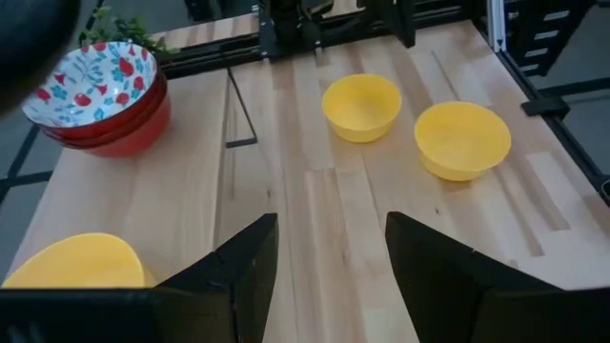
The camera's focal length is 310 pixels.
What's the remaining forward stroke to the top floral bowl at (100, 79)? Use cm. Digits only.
24.3

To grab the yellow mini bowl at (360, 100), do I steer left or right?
right

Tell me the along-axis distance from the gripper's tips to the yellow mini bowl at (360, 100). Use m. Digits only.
0.429

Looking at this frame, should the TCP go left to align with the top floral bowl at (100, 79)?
yep

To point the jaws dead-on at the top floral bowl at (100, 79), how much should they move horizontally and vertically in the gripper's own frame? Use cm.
left 23.1 and up 3.9

